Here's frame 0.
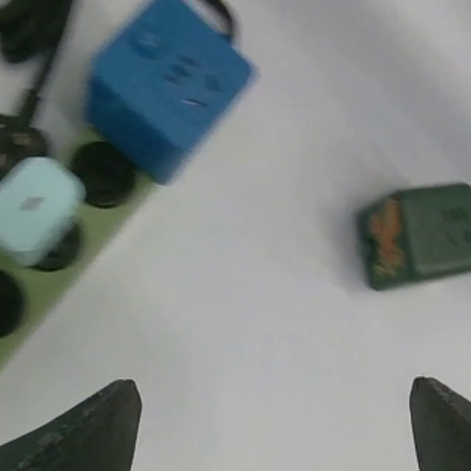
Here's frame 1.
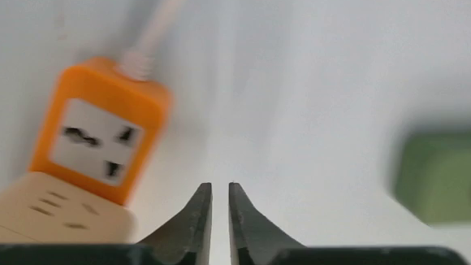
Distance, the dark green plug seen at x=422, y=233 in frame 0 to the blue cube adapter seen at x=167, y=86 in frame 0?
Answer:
16.6 cm
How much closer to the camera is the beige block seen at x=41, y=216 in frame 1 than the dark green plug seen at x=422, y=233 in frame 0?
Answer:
22.7 cm
